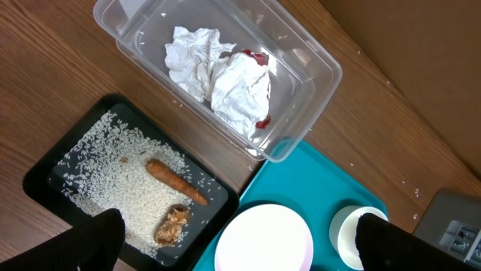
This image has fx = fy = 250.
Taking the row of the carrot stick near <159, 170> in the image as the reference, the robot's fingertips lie below it.
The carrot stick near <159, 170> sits 31.7cm from the gripper's fingertips.
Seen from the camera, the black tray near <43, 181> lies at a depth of 36.4cm.
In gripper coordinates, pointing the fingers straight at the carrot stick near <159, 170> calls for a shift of 12.9cm to the left and 14.5cm down.
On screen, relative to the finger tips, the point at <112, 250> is lower.
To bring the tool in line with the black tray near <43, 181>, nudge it left.
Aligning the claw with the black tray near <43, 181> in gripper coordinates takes 29.8cm to the left and 14.8cm down.
